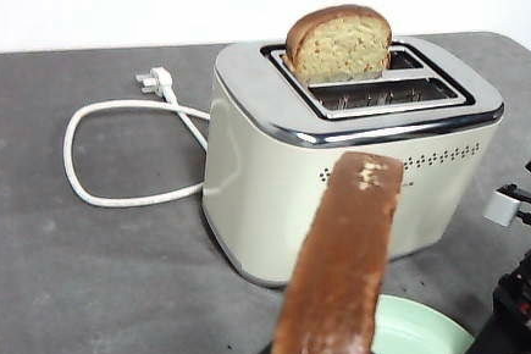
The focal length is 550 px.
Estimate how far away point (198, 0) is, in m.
0.799
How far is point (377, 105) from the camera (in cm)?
47.8
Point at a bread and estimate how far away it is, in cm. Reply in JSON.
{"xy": [337, 44], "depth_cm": 46.9}
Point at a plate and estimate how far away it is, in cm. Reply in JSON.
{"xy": [419, 341], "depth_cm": 48.2}
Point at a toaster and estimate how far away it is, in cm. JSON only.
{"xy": [430, 112], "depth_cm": 45.0}
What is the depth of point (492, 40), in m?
1.094
